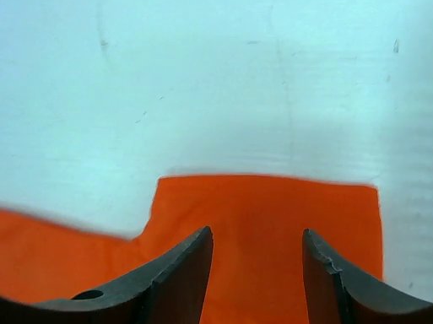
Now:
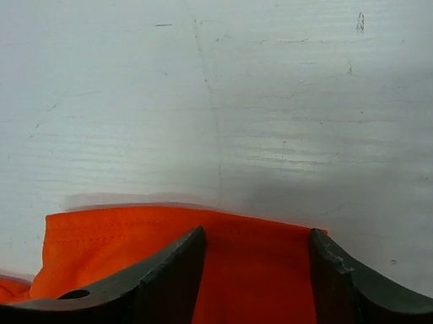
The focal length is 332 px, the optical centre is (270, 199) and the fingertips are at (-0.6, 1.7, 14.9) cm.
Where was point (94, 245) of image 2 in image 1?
[194, 203]
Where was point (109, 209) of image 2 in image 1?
[205, 176]
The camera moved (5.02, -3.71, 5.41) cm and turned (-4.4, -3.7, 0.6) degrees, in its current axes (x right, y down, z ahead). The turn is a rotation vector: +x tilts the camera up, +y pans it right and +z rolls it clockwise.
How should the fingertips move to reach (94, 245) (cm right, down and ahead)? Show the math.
Same point in image 1: (194, 203)
Lens distortion: small
With the camera's turn undone = (194, 203) rotated by (4.4, 3.7, -0.6) degrees = (216, 178)
Shift in x = 216 - 94 = 122 px
Pixels from centre = 216 - 270 = -54 px
Depth = (focal length · move right - pixels from centre · move ahead) / shift = (332 · 5.02 - (-54) · 5.41) / 122 = (1666.64 - (-292.14)) / 122 = 1958.78 / 122 = 16.1 cm
Right of the camera = (x - centre x) · depth / focal length = (94 - 270) · 16.1 / 332 = -8.5 cm
Down from the camera = (y - centre y) · depth / focal length = (245 - 199) · 16.1 / 332 = 2.2 cm
Offset = (right, down, depth) - fingertips = (-8.5, 2.2, 16.1) - (-0.6, 1.7, 14.9) = (-7.9, 0.5, 1.2) cm
Is that point where the fingertips would close? no
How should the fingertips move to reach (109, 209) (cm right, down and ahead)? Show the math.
Same point in image 1: (205, 176)
Lens distortion: small
With the camera's turn undone = (205, 176) rotated by (4.4, 3.7, -0.6) degrees = (226, 151)
Shift in x = 226 - 109 = 117 px
Pixels from centre = 226 - 270 = -44 px
Depth = (focal length · move right - pixels from centre · move ahead) / shift = (332 · 5.02 - (-44) · 5.41) / 117 = (1666.64 - (-238.04)) / 117 = 1904.68 / 117 = 16.3 cm
Right of the camera = (x - centre x) · depth / focal length = (109 - 270) · 16.3 / 332 = -7.9 cm
Down from the camera = (y - centre y) · depth / focal length = (209 - 199) · 16.3 / 332 = 0.5 cm
Offset = (right, down, depth) - fingertips = (-7.9, 0.5, 16.3) - (-0.6, 1.7, 14.9) = (-7.3, -1.2, 1.4) cm
Is that point where the fingertips would close? no
